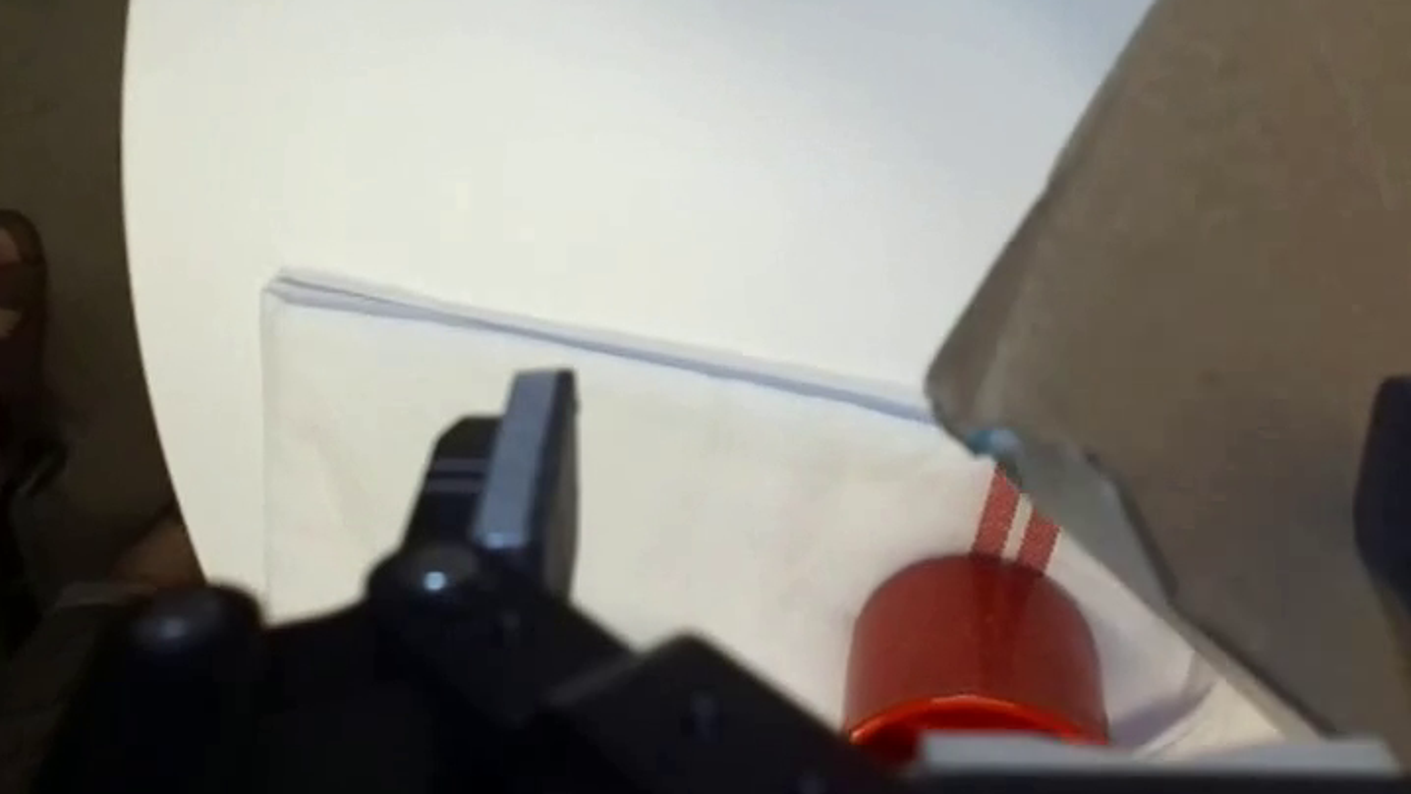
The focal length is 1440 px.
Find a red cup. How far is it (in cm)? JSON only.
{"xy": [975, 663], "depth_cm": 41.6}
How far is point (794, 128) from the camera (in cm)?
43.7
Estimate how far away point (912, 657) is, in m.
0.425
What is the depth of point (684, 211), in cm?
45.4
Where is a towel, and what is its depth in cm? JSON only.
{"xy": [775, 480], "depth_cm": 47.9}
